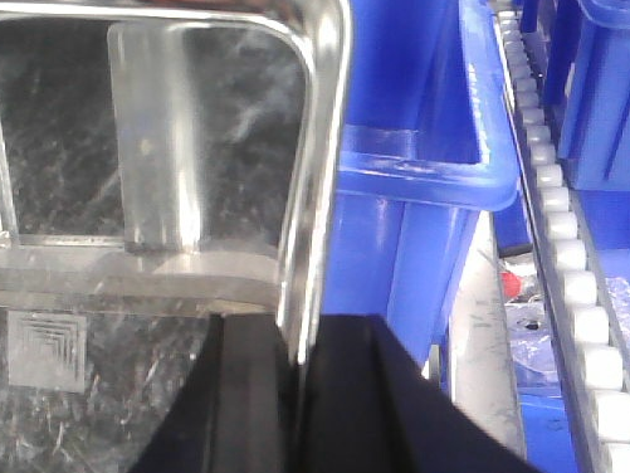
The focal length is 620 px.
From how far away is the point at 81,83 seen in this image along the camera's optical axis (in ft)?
0.647

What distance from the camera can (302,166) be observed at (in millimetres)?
181

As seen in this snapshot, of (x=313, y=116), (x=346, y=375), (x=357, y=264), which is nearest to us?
(x=346, y=375)

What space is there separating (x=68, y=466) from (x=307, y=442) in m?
0.153

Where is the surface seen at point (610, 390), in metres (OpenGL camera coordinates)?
(0.181, -0.094, -0.402)

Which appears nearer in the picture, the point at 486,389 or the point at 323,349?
the point at 323,349

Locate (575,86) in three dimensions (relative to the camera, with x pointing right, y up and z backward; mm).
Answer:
(212, 123, -511)

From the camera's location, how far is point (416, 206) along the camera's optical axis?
0.311 m

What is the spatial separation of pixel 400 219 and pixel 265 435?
0.243 meters

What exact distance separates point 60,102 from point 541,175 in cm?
45.1

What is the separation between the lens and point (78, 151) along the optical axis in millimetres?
211

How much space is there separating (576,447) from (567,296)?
10.4 cm

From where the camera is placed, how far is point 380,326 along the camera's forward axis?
0.115 metres

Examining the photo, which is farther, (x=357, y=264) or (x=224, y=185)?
(x=357, y=264)

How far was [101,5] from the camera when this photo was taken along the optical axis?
18.5 cm

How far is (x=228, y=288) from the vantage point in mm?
213

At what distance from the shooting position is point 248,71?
18.3 cm

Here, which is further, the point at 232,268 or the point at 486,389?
the point at 486,389

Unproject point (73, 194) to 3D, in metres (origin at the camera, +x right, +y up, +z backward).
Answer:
(-0.087, 0.015, -0.219)

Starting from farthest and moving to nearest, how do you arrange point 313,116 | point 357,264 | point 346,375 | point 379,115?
point 379,115
point 357,264
point 313,116
point 346,375

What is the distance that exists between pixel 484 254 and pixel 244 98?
1.464 feet

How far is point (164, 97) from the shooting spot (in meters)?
0.199

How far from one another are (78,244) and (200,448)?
6.25 inches
